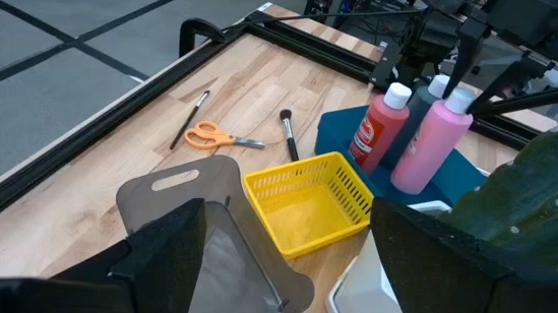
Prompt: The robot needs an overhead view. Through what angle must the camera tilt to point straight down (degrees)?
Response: Roughly 44 degrees

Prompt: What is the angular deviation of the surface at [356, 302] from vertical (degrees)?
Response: Roughly 7 degrees

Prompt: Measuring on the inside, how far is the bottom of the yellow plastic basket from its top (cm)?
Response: Roughly 5.6cm

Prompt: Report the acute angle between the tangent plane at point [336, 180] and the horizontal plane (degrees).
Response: Roughly 79 degrees

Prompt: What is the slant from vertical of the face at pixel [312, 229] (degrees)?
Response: Roughly 87 degrees

